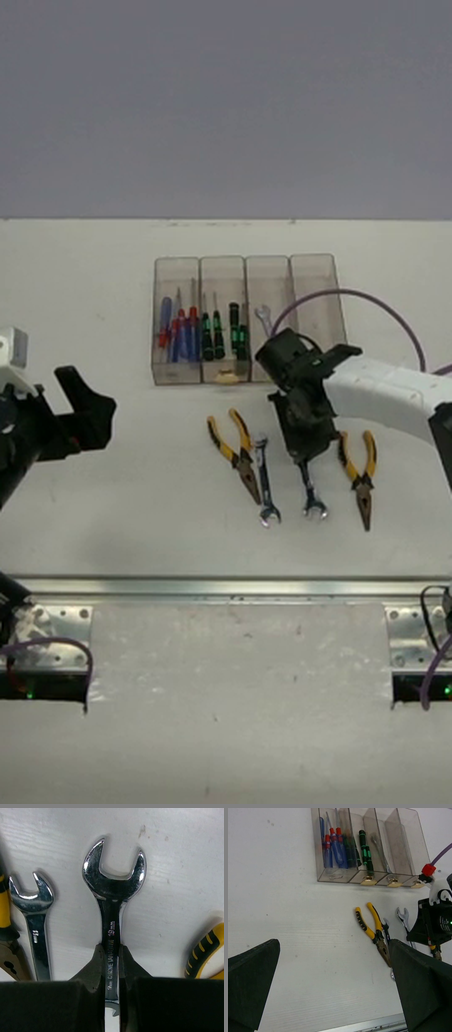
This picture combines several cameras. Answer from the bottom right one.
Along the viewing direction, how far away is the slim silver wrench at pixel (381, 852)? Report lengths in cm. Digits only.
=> 48.9
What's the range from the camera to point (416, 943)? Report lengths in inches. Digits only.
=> 19.1
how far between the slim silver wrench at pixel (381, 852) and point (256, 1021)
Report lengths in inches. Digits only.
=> 18.8
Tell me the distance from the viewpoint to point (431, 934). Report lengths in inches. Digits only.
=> 14.3
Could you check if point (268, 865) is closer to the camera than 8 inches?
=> No
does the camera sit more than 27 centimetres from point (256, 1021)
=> No
